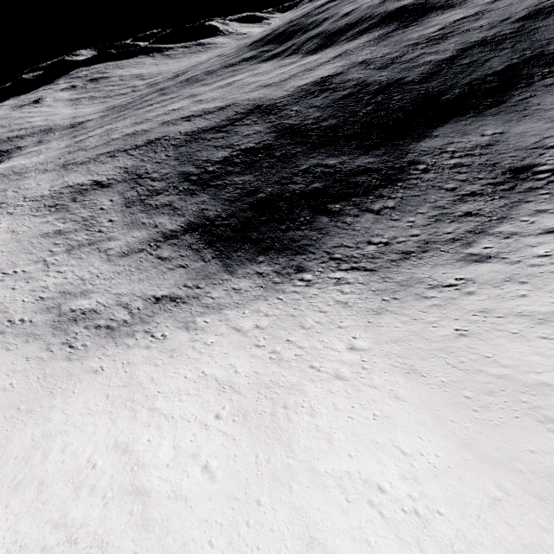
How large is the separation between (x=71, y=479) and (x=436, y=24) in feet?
350

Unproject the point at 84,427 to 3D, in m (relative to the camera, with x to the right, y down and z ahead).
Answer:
(-13.93, 10.86, 20.03)

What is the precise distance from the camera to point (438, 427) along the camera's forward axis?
1415 centimetres

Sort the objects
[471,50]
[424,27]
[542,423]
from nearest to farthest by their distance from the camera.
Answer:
[542,423] < [471,50] < [424,27]

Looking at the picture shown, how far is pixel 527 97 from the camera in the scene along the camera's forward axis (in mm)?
37719

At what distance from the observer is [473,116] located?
4041 cm

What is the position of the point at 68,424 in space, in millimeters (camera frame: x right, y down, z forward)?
(-15337, 10873, 20406)

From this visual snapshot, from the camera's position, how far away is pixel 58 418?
21.1 metres

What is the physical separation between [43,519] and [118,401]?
8.35m

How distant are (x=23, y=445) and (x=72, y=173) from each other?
6655cm

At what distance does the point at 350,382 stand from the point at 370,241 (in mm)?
19040

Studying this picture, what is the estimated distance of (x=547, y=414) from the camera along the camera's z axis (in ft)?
43.5

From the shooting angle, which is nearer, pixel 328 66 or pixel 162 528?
pixel 162 528

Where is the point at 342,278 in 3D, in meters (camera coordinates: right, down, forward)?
(7.11, 0.14, 30.14)

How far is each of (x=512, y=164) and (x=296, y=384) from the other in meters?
34.5

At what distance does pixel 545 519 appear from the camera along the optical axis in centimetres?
989

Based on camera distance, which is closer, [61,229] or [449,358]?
[449,358]

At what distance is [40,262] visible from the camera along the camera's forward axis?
39.3m

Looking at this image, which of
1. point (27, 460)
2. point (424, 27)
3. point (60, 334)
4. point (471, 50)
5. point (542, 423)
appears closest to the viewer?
point (542, 423)

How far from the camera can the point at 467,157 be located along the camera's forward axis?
35438 millimetres

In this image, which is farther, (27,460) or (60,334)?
(60,334)

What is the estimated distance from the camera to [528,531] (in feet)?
31.9

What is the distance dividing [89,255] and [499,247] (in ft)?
163
